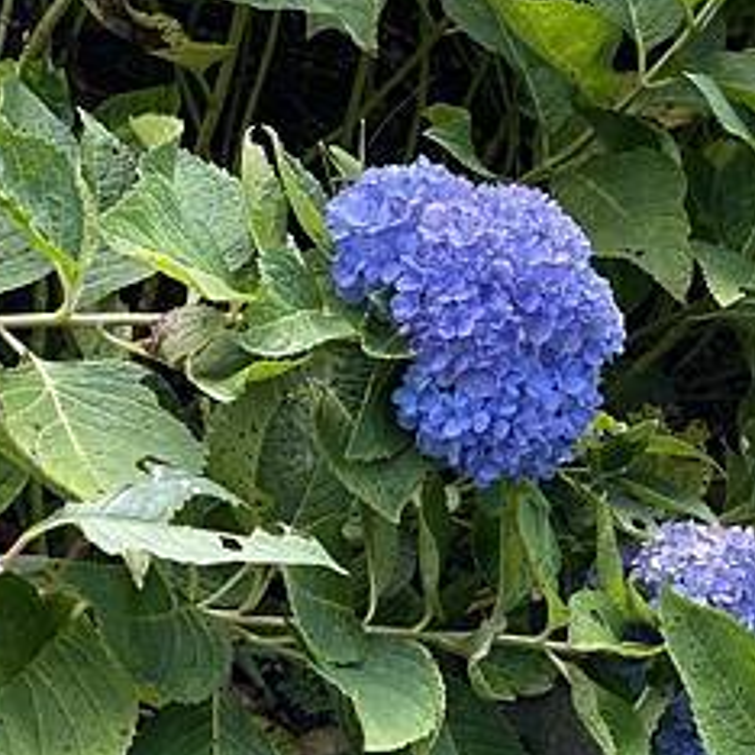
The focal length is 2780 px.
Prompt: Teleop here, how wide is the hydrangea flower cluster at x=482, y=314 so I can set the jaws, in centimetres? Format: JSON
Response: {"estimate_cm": 11.7}

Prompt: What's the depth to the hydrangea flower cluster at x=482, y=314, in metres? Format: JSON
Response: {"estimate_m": 1.334}

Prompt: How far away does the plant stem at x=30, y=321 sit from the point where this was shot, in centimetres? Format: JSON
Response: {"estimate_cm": 131.0}

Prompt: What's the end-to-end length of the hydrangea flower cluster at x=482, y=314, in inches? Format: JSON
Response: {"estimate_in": 6.5}

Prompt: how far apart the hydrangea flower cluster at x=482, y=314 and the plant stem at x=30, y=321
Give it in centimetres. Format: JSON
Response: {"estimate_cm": 21.2}

